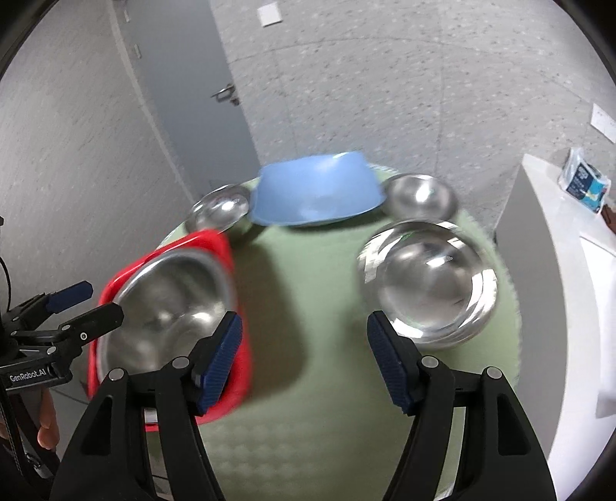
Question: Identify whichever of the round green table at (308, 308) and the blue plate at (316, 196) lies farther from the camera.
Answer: the blue plate

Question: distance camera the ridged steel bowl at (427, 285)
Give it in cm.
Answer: 21.1 cm

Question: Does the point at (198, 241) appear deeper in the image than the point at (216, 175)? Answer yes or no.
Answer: no

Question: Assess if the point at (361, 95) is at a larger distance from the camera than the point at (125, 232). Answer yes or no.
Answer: no

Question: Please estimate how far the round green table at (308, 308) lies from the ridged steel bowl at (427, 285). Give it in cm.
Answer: 13.9 cm

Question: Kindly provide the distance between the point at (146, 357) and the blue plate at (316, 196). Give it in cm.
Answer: 35.8 cm

